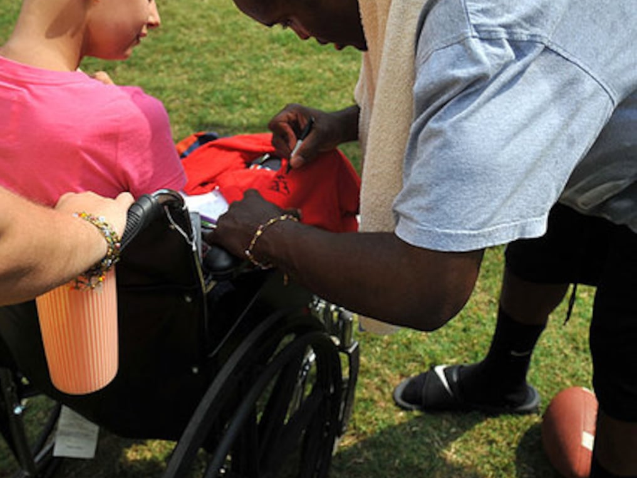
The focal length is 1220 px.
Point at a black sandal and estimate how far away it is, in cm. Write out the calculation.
Pixel: (453, 398)
Endpoints: (395, 388), (538, 405)
Size in the image = sqrt((538 - 395)^2 + (405 - 388)^2) = 144 px
Real size: about 28.1 cm
Distance from the camera = focal length * real size / size in the image = 1220 * 28.1 / 144 = 238.1 cm
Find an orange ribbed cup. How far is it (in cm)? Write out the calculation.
Pixel: (80, 334)
Endpoints: (80, 290), (80, 394)
Size in the image = 394 - 290 = 104 px
Real size: about 13.5 cm
Distance from the camera = focal length * real size / size in the image = 1220 * 13.5 / 104 = 158.4 cm
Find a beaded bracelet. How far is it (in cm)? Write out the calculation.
Pixel: (106, 260)
Endpoints: (94, 287), (104, 217)
Size in the image = sqrt((104 - 94)^2 + (287 - 217)^2) = 71 px
Real size: about 8.6 cm
Distance from the camera = focal length * real size / size in the image = 1220 * 8.6 / 71 = 147.8 cm
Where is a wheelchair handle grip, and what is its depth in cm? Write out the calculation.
Pixel: (148, 211)
Endpoints: (121, 239), (175, 191)
Size in the image = sqrt((175 - 121)^2 + (239 - 191)^2) = 72 px
Real size: about 9.3 cm
Distance from the camera = focal length * real size / size in the image = 1220 * 9.3 / 72 = 157.6 cm
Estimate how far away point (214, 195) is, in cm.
198.4
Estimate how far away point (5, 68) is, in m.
1.76
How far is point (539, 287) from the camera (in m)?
2.18
